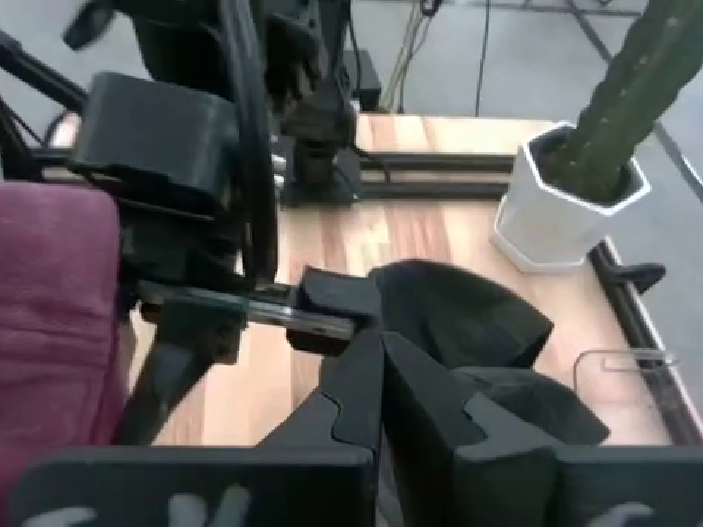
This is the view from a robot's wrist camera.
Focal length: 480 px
Q1. distance camera point (x=12, y=57)
A1. About 43.7 cm.

Q2. Who is nearer to the camera, point (x=492, y=277) or point (x=651, y=223)?
A2. That's point (x=492, y=277).

Q3. Report the depth value at point (x=154, y=32).
A3. Around 17.9 cm.

Q4. the camera and point (x=639, y=242) less than 380 cm apart? True or false?
A4. true

Q5. Find the distance between point (x=273, y=382) and the camera.
A5. Around 49.1 cm.

Q6. Point (x=340, y=107) is how far from the camera?
A6. I'd estimate 53.0 cm.

